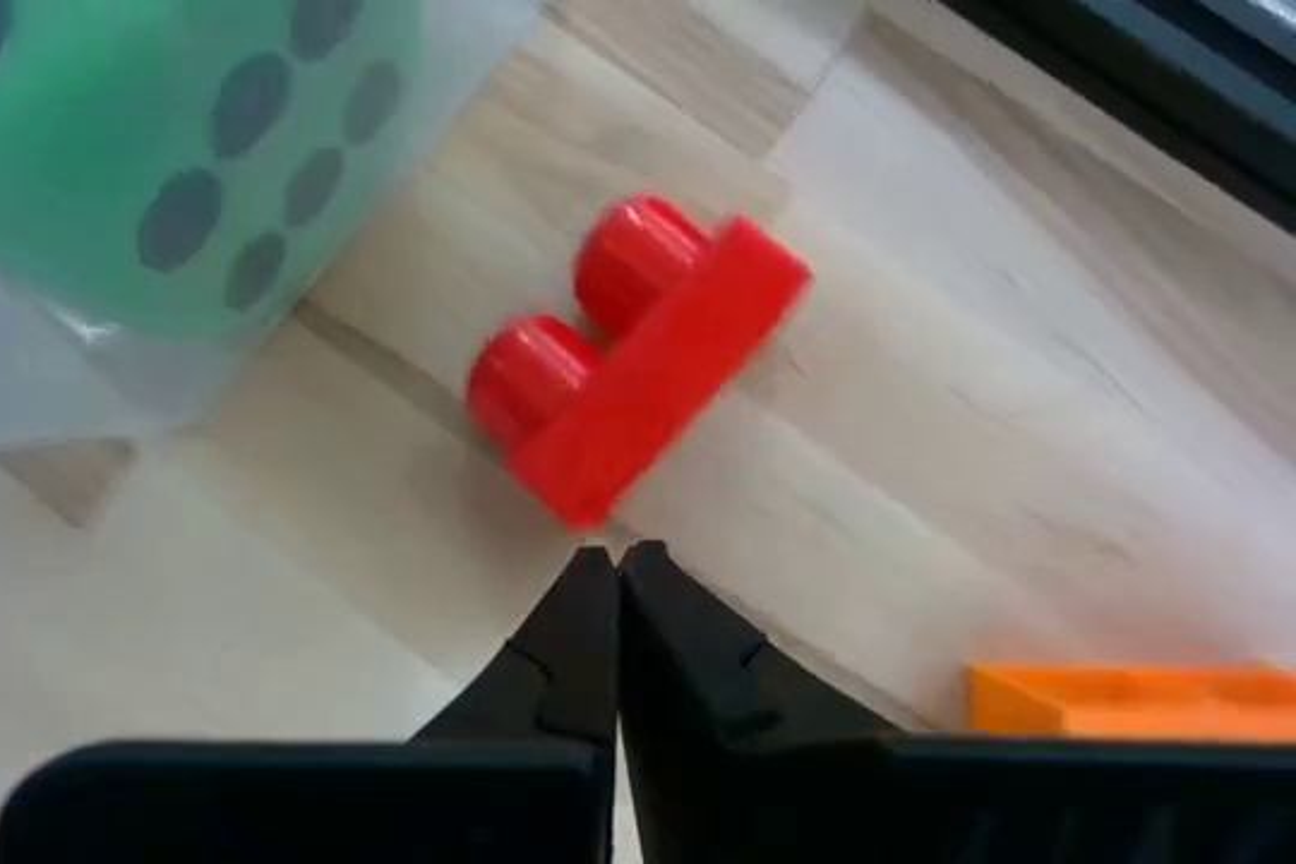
Q1. Could you work out the distance between the orange block seen at [1148, 704] and the red two-stud block seen at [584, 409]?
A1. 117 mm

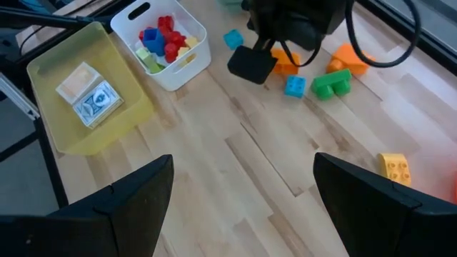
Q2. Could you work out the distance between the small yellow block seen at [191, 40] and the green block seen at [330, 84]?
A2. 293 mm

